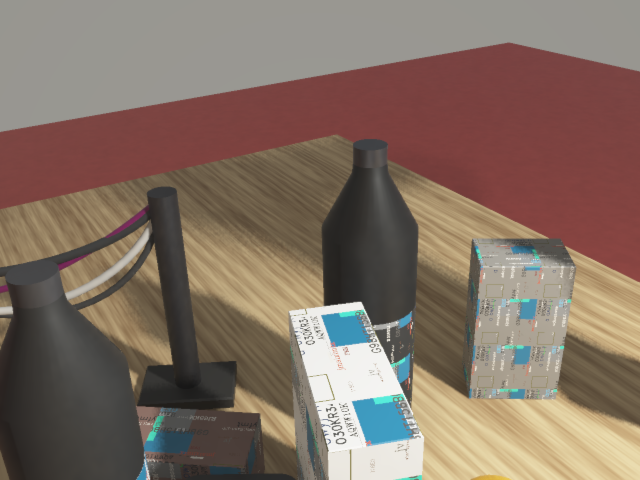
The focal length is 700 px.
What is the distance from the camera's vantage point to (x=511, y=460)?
2.265 feet

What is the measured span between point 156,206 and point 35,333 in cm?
27.9

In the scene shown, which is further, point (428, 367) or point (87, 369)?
point (428, 367)

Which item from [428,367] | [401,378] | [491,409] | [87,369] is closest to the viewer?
[87,369]

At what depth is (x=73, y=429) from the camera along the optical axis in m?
0.421

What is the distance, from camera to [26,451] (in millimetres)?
423

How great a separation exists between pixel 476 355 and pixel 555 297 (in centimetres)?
10.4

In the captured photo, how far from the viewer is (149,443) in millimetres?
624

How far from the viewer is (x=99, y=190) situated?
1.338 metres

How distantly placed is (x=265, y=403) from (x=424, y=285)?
1.056 feet

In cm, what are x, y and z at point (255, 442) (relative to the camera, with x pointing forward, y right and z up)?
(63.8, -5.9, -18.4)

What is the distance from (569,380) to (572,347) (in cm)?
6.7

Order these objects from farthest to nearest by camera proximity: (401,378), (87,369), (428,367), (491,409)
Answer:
(428,367) → (491,409) → (401,378) → (87,369)

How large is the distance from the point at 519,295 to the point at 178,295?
1.145 feet

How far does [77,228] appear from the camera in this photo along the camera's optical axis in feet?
3.906

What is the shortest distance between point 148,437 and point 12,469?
198 millimetres

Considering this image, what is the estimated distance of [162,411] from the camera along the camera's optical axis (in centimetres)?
66.2

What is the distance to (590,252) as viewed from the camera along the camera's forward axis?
2787 mm

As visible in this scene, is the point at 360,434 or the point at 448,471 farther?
the point at 448,471

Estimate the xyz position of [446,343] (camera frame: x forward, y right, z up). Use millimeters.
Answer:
(867, 157, -128)

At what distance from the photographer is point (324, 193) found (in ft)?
4.248

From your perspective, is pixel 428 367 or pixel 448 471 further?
pixel 428 367

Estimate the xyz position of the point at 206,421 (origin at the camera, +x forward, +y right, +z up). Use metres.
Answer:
(0.647, -0.105, -0.168)
